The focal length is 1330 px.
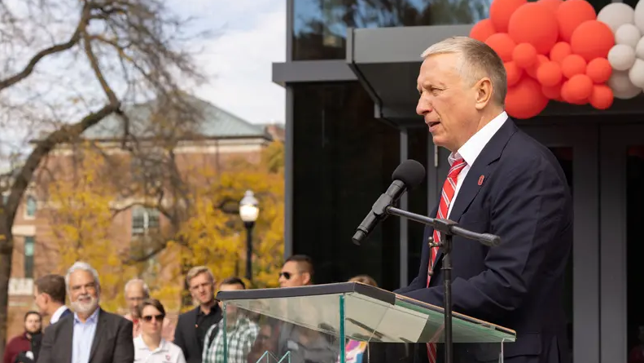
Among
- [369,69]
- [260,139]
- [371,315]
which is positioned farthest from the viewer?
[260,139]

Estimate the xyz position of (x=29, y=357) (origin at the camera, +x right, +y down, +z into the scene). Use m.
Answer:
(-3.31, 1.99, 14.85)

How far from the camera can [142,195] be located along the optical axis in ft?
92.8

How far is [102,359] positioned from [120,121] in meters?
19.0

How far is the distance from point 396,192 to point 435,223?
0.83 feet

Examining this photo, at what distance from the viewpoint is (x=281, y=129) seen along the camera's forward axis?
71.0 metres

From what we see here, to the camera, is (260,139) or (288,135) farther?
(260,139)

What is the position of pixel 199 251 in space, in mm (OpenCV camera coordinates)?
(-3458, 1970, 37189)

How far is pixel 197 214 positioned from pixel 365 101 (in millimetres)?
19613

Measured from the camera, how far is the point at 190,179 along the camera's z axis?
118 ft

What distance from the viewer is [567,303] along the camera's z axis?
8.57m

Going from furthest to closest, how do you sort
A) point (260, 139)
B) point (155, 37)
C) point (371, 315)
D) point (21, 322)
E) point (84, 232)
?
point (260, 139)
point (21, 322)
point (84, 232)
point (155, 37)
point (371, 315)

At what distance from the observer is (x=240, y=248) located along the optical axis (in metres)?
38.9

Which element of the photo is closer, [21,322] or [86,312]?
[86,312]

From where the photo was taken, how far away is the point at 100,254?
38.0 metres

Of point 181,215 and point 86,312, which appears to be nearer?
point 86,312

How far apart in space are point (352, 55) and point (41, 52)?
1969 centimetres

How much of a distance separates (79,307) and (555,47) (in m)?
4.03

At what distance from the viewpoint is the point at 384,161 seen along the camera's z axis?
11005mm

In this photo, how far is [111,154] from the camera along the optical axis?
28.2 meters

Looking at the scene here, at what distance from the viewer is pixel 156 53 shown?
26.1 m

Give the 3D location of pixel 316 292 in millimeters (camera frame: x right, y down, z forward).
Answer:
(-14, 279, 3337)

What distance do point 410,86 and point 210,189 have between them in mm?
30988
